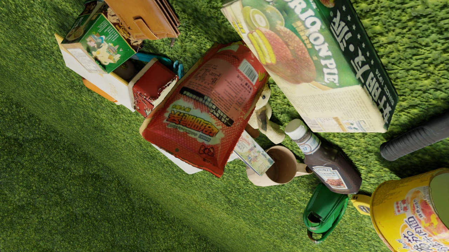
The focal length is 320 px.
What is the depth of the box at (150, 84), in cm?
70.6
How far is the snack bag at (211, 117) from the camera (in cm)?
47.5
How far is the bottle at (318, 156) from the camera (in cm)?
62.0
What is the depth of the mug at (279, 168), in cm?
74.3
